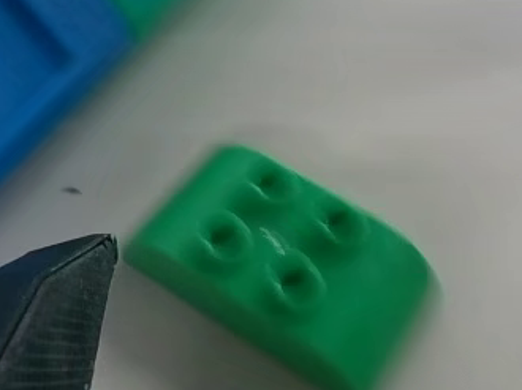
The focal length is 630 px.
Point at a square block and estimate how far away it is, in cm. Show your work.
Pixel: (272, 255)
Edges: (176, 191), (400, 337)
Apparent size = √((400 − 176)² + (337 − 191)²) = 267 px
Actual size ≈ 5.8 cm
Distance from the camera = focal length × actual size / apparent size = 630 × 5.8 / 267 = 13.7 cm
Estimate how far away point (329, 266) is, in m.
0.13
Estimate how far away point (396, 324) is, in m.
0.13
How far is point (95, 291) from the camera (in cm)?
9.3
